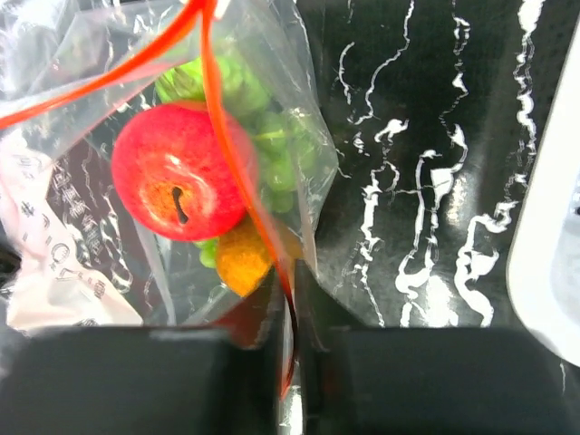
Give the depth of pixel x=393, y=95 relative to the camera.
23.8 cm
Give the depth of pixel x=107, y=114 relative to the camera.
33.0 cm
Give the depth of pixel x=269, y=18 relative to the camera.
25.7 cm
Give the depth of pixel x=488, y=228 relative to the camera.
23.2 cm
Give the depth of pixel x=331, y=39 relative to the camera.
24.7 cm
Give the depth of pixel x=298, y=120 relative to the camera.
25.6 cm
